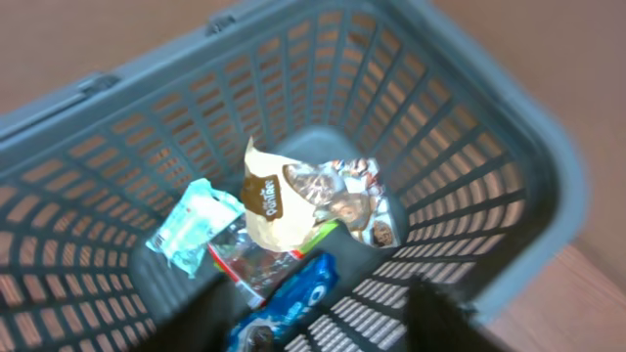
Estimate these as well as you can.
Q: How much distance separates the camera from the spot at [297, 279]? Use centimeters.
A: 40.6
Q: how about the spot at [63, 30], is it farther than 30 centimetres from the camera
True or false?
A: True
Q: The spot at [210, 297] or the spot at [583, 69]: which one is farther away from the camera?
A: spot at [583, 69]
